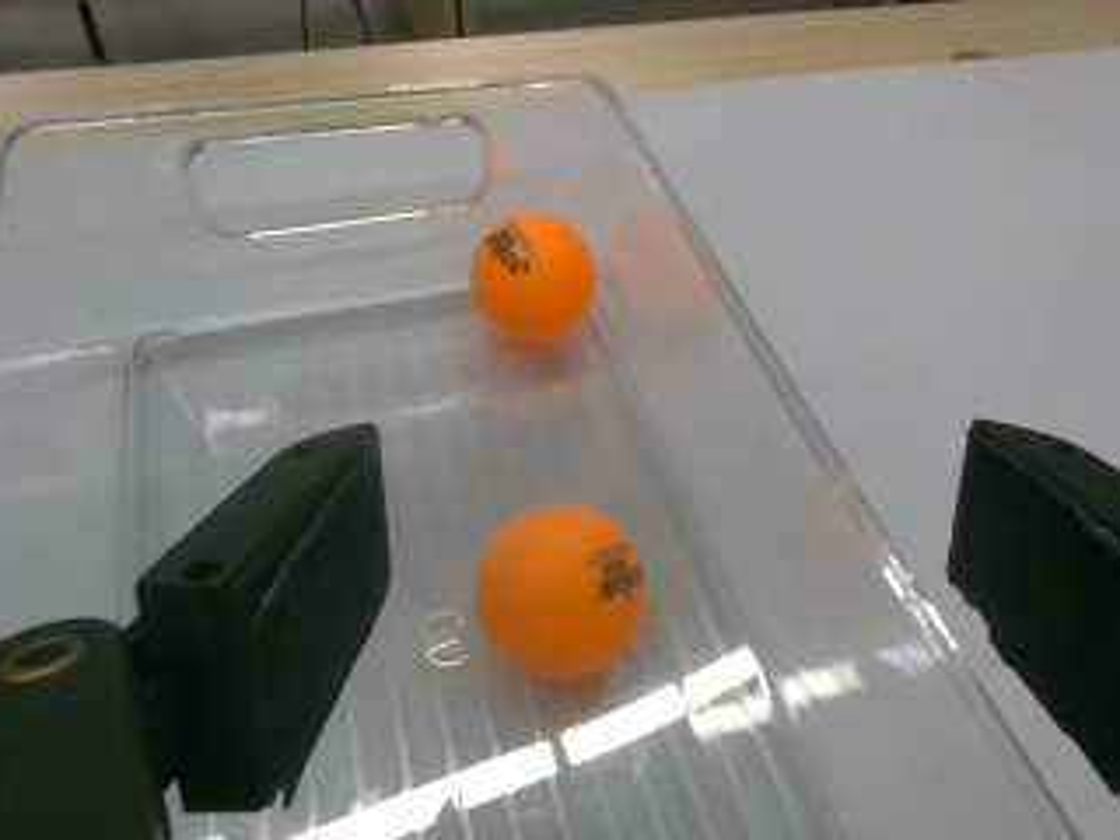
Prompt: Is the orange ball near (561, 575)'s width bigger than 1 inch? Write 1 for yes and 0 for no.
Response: 1

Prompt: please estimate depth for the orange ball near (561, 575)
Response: around 7 inches

